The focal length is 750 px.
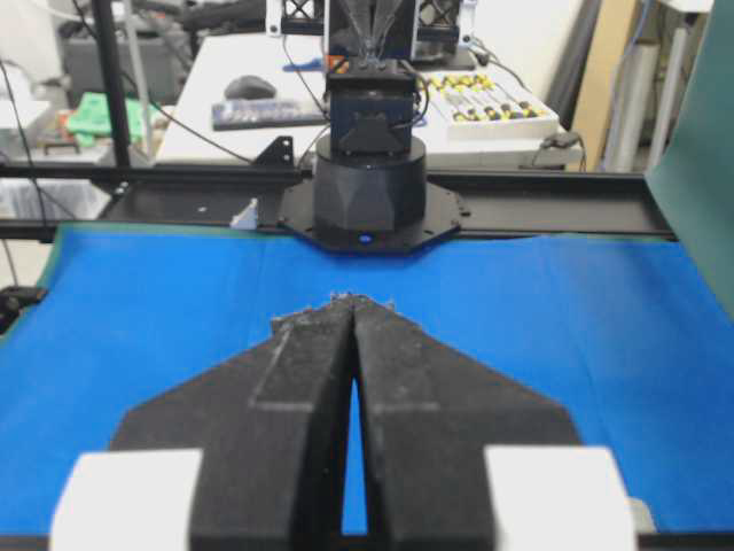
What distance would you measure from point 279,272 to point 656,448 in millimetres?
391

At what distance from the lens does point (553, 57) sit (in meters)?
2.559

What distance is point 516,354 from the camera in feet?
2.136

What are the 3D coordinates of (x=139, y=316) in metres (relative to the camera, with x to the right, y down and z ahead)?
(-0.205, 0.028, 0.686)

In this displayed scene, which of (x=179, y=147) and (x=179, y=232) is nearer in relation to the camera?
(x=179, y=232)

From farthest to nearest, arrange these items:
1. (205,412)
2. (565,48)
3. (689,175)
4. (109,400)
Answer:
1. (565,48)
2. (689,175)
3. (109,400)
4. (205,412)

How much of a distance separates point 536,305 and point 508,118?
538 millimetres

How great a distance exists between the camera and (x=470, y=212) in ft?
2.889

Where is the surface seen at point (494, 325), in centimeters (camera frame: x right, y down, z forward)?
(12.2, 3.6, 68.9)

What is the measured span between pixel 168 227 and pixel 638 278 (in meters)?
0.510

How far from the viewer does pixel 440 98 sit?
1245 mm

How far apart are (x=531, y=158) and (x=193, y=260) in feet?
1.864

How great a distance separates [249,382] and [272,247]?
72.3 cm

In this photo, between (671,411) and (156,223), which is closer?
(671,411)

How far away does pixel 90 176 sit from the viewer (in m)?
0.949

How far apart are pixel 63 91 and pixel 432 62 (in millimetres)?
2456

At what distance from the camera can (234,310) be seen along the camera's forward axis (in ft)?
2.289

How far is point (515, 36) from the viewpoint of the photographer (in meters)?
2.492

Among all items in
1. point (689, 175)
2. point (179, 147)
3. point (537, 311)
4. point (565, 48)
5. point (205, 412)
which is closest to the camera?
point (205, 412)

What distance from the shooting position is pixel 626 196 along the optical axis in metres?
0.948

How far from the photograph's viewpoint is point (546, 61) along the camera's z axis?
2559 mm

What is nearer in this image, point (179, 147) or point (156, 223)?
point (156, 223)

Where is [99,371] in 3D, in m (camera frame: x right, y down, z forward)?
(-0.217, 0.070, 0.614)
